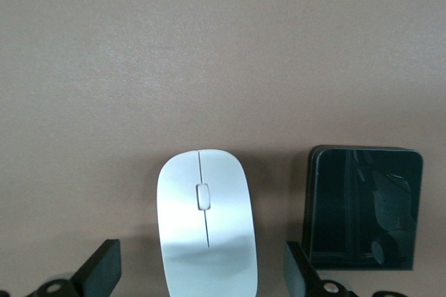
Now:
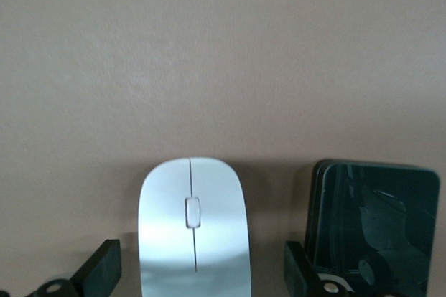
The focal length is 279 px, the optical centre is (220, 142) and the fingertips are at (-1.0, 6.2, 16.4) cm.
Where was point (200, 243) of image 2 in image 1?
[211, 223]
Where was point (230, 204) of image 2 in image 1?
[235, 190]
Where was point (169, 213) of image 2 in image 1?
[183, 198]
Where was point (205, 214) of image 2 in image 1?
[213, 198]
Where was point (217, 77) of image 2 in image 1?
[219, 77]
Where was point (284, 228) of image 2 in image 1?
[285, 209]
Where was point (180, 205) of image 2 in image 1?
[192, 191]
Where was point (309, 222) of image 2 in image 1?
[307, 203]
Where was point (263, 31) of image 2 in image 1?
[258, 33]
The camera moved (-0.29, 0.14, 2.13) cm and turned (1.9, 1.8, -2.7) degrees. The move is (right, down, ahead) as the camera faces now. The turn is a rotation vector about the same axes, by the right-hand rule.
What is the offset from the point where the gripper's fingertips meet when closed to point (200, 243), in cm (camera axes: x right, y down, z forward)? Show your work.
Match in image 1: (211, 223)
Lens distortion: small
Without the rotation = (211, 223) rotated by (-1.9, -1.8, 2.7) degrees = (198, 233)
Shift in y = 233 - 243 = -10 px
Pixels from centre = 233 - 142 = 91 px
Depth = (focal length · move down - pixels from centre · move ahead) / shift = (279 · 0.14 - 91 · 2.13) / (-10) = (39.06 - 193.83) / (-10) = -154.77 / (-10) = 15.5 cm
Right of the camera = (x - centre x) · depth / focal length = (200 - 220) · 15.5 / 279 = -1.1 cm
Down from the camera = (y - centre y) · depth / focal length = (243 - 142) · 15.5 / 279 = 5.6 cm
Offset = (right, down, depth) - fingertips = (-1.1, 5.6, 15.5) - (-1.0, 6.2, 16.4) = (-0.1, -0.6, -0.9) cm
Between the fingers? yes
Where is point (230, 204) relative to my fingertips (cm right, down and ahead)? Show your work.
Match in image 1: (235, 190)
Lens distortion: small
Without the rotation = (235, 190) rotated by (-1.9, -1.8, 2.7) degrees = (224, 200)
Shift in x = 224 - 230 = -6 px, too small to triangulate
Estimated depth ≈ 15.0 cm
Right of the camera = (x - centre x) · depth / focal length = (230 - 220) · 15.0 / 279 = 0.5 cm
Down from the camera = (y - centre y) · depth / focal length = (204 - 142) · 15.0 / 279 = 3.3 cm
Offset = (right, down, depth) - fingertips = (0.5, 3.3, 15.0) - (-1.0, 6.2, 16.4) = (1.5, -2.9, -1.4) cm
Between the fingers? no
